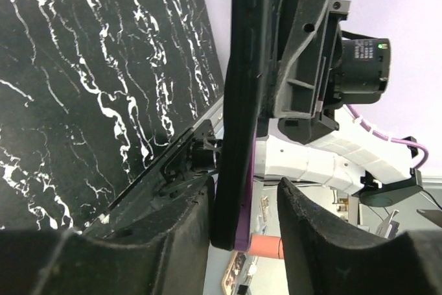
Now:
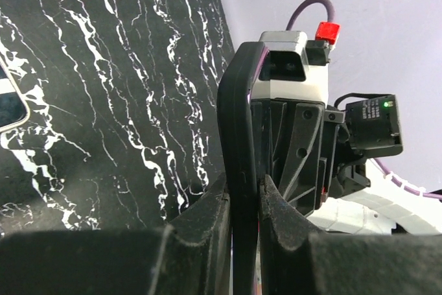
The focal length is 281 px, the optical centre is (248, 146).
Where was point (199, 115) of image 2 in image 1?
[162, 57]
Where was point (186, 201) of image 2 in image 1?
[151, 153]
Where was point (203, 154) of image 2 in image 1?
[168, 102]
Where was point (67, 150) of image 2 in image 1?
[0, 92]
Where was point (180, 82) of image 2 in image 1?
[140, 15]
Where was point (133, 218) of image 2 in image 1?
[92, 172]
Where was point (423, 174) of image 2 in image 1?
[384, 128]
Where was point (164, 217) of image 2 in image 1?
[127, 170]
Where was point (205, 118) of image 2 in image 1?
[169, 60]
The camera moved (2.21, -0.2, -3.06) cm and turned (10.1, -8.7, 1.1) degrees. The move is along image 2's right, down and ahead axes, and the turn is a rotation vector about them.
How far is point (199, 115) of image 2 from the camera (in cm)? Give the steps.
In image 1: (162, 57)
Lens distortion: small
With the camera's turn undone = (162, 57) rotated by (-10.1, 8.7, -1.1) degrees = (208, 112)
Shift in x = 208 - 199 = 9 px, too small to triangulate
Depth: about 54.8 cm
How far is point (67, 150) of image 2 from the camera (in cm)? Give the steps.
In image 1: (0, 92)
Lens distortion: too large to triangulate
Depth: about 32.0 cm
